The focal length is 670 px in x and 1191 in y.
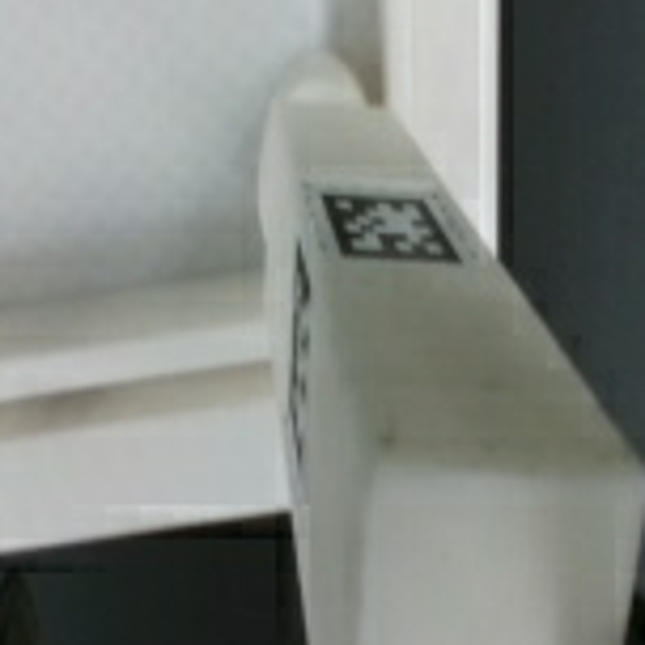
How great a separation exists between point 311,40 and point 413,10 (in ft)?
0.119

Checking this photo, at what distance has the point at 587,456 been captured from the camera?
71 mm

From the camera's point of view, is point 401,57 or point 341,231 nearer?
point 341,231

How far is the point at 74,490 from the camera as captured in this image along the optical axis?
193 millimetres

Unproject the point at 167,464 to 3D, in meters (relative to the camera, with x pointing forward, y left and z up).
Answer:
(0.192, 0.045, -0.023)

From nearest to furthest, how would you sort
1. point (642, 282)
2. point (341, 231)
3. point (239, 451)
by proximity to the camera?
point (341, 231), point (239, 451), point (642, 282)

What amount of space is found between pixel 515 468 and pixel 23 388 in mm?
159

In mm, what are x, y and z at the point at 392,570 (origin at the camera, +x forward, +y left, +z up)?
(64, -7, -13)

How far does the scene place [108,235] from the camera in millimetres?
206

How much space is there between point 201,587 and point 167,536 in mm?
16

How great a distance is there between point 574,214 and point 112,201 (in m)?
0.143

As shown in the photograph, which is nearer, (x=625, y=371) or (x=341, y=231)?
(x=341, y=231)

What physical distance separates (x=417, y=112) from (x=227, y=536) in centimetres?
10.8

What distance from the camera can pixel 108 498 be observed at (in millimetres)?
194

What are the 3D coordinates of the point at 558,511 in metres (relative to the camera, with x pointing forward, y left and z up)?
(0.071, -0.024, -0.011)

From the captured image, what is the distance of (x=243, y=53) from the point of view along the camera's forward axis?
196 mm

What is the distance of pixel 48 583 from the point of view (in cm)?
23.3

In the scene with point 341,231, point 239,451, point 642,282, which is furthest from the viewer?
point 642,282

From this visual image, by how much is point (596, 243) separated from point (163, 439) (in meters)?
0.136

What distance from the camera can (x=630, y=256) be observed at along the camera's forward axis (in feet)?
0.704

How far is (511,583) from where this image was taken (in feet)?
0.224

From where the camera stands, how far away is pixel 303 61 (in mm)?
194

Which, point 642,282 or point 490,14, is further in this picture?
point 642,282
